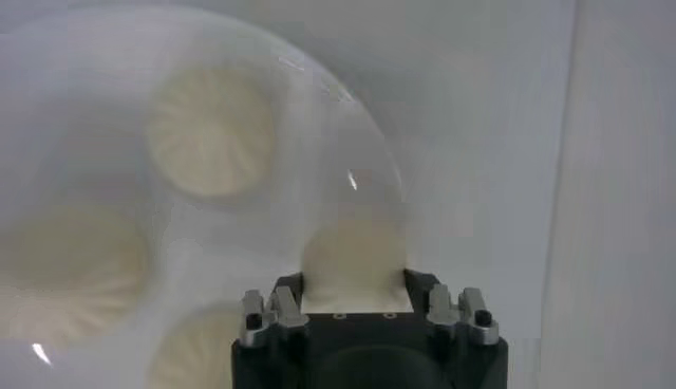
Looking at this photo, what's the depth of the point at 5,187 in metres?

0.196 meters.

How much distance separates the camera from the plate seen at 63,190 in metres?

0.208 meters.

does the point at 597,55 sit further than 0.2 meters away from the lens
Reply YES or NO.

YES.

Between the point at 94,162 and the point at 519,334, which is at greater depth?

The point at 519,334.

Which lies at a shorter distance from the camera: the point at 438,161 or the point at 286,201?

The point at 286,201.

